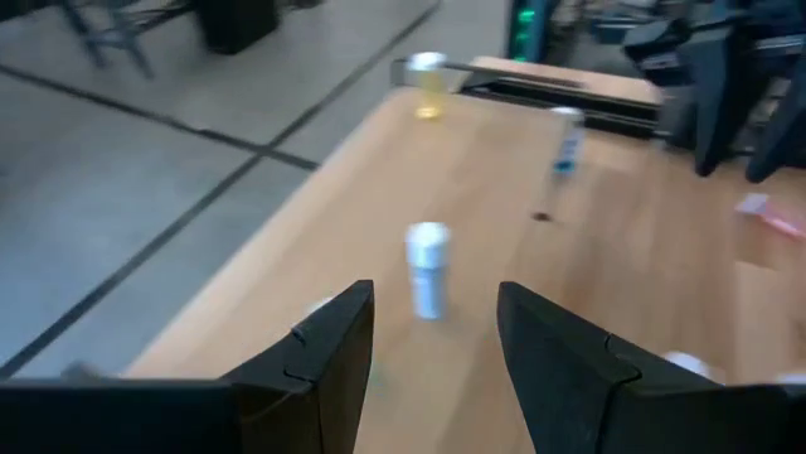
Robot, is the white bottle under 23 cm from your finger tips?
[A] No [B] Yes
-> B
